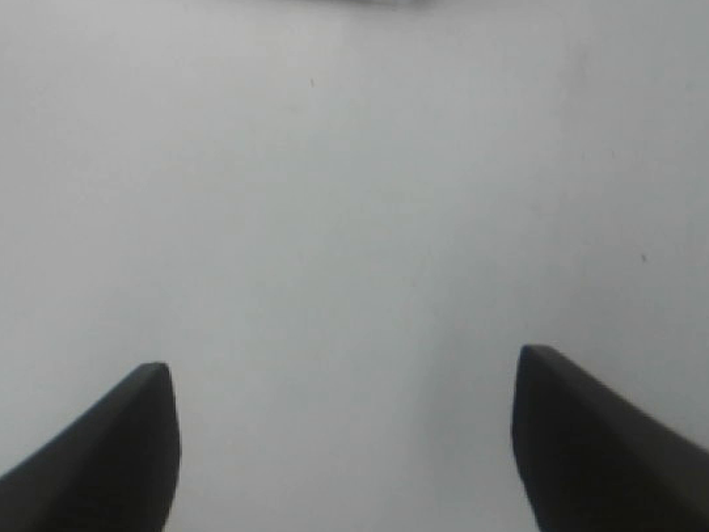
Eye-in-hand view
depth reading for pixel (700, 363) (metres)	0.32
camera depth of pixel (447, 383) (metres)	0.32
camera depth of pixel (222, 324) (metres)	0.33
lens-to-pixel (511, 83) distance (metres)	0.35
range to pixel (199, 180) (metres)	0.35
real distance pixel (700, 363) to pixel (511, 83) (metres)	0.17
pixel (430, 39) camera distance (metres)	0.36
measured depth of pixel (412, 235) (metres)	0.34
